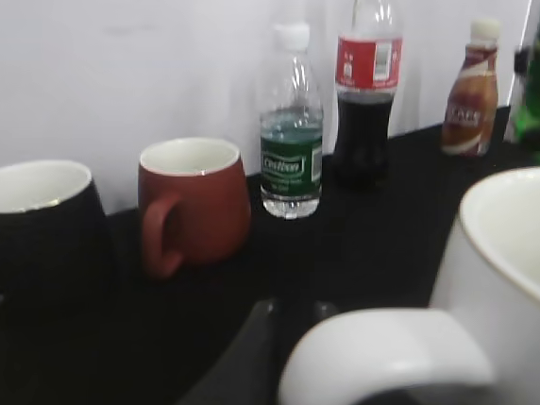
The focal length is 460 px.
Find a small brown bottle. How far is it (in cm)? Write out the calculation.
Position in the image: (473, 90)
Endpoints: (462, 155), (488, 19)
Size in the image = sqrt((488 - 462)**2 + (155 - 19)**2) = 138 px
True size ~ 14.5 cm
Depth = focal length * true size / size in the image = 460 * 14.5 / 138 = 48.3 cm
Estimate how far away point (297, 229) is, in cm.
40.7
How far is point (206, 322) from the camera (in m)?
0.307
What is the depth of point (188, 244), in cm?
34.3
